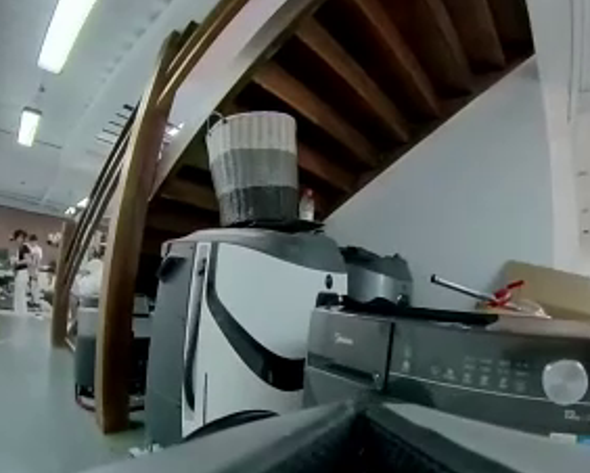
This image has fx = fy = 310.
The distance between the camera and pixel [534, 277] comes out to one hundred thirty-nine centimetres.
In this photo, of pixel [130, 250] and pixel [452, 128], the one closer to the camera is pixel [130, 250].
From where the picture was taken, pixel [130, 34] is about two hundred eight centimetres away.
The range from the camera to pixel [212, 388] is ninety-three centimetres.
The range offset of pixel [95, 172] beyond pixel [224, 32] is two hundred seventy-one centimetres.
